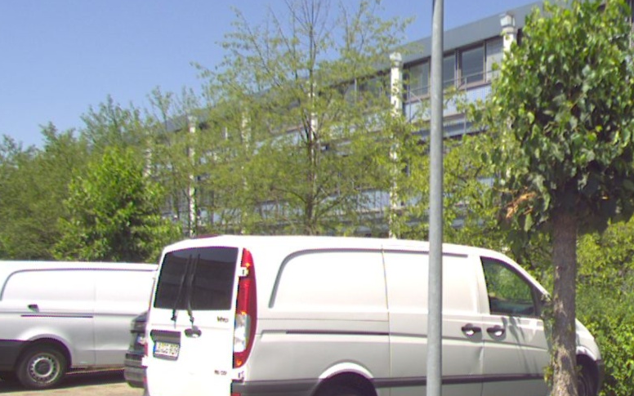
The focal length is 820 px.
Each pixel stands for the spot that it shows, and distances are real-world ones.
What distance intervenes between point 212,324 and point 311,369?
844 millimetres

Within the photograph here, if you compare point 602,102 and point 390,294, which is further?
point 390,294

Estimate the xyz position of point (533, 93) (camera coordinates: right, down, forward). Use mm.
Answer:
(1835, -866, 6807)

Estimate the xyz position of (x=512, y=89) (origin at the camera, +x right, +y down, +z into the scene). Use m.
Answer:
(1.67, -0.90, 6.87)

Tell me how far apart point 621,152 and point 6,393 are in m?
9.93

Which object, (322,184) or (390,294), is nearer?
(390,294)

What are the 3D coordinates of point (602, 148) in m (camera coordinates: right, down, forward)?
(2.21, -0.39, 6.12)

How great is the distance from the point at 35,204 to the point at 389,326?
34.0 metres

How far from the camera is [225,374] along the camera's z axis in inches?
245

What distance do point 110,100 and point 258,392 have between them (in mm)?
30962

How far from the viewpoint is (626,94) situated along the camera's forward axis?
6.36 m

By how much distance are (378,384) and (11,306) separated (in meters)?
7.48

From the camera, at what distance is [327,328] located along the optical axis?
6551mm

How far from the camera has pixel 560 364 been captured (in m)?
8.21

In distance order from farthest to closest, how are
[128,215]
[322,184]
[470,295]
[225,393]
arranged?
1. [322,184]
2. [128,215]
3. [470,295]
4. [225,393]

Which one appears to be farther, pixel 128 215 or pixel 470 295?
pixel 128 215

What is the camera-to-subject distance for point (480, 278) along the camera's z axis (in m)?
7.73

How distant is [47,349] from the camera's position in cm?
1266

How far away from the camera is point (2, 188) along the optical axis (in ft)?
114

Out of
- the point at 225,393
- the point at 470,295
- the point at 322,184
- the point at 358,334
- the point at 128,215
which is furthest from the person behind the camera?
the point at 322,184

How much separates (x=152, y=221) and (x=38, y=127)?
791 inches

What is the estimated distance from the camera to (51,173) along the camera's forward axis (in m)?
34.0

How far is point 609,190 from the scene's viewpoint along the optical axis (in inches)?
259
